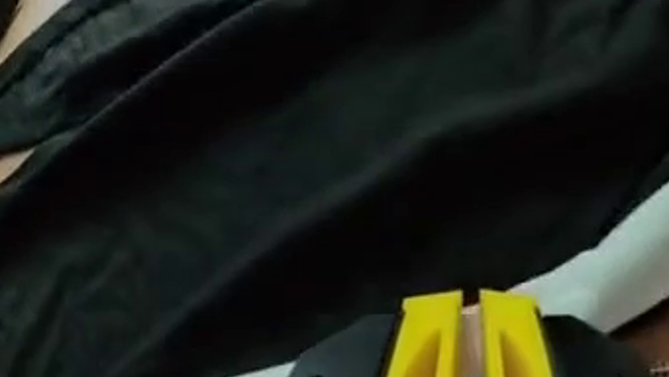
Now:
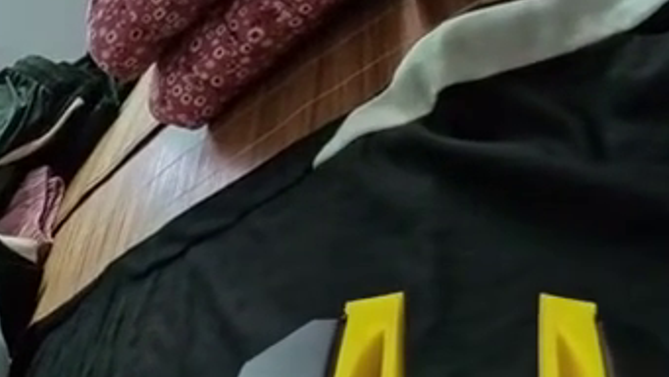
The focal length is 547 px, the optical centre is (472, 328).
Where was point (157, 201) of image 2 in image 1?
out of view
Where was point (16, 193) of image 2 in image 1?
out of view
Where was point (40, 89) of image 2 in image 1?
out of view
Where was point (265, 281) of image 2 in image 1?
out of view
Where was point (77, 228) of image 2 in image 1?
out of view
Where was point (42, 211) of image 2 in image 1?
out of view
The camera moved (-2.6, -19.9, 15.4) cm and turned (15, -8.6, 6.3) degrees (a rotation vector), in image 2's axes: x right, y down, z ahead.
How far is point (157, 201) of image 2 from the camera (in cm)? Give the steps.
Match in image 1: out of view, so can't triangulate
Estimated depth ≈ 55.7 cm
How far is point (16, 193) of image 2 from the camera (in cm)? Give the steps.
Match in image 1: out of view, so can't triangulate
Estimated depth ≈ 80.3 cm
